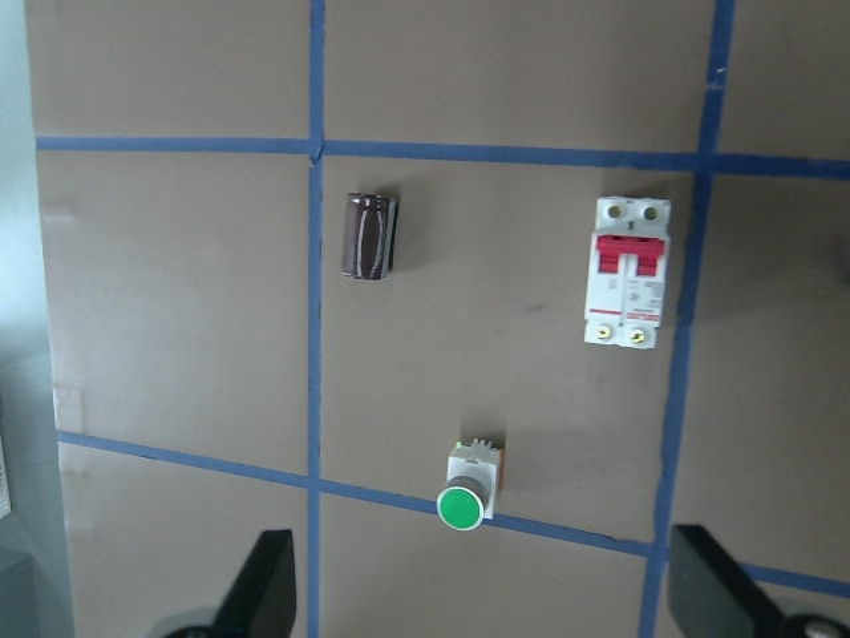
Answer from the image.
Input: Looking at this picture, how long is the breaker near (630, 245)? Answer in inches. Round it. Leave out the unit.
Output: 3
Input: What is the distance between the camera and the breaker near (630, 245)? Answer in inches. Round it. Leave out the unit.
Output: 11
